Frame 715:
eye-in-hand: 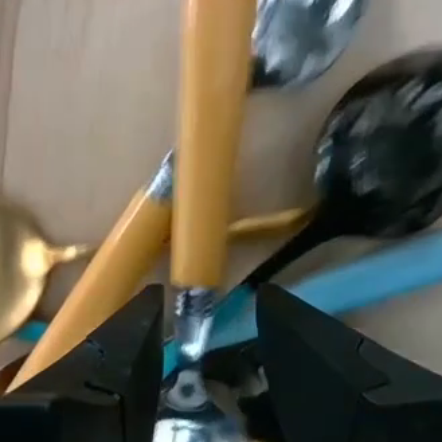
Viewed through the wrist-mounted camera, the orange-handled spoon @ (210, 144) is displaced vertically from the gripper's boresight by 37 millimeters up.
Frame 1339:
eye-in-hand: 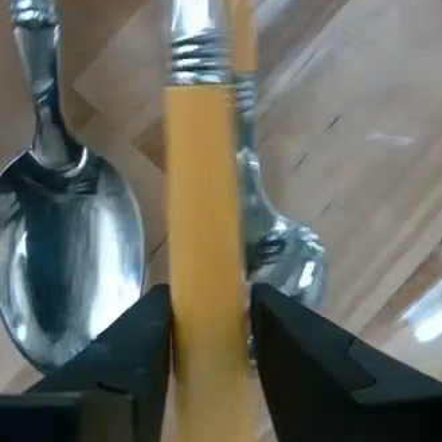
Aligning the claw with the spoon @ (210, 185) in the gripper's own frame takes 3 millimeters to the left and 33 millimeters up.
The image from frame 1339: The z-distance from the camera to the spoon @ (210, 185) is 92 millimeters.
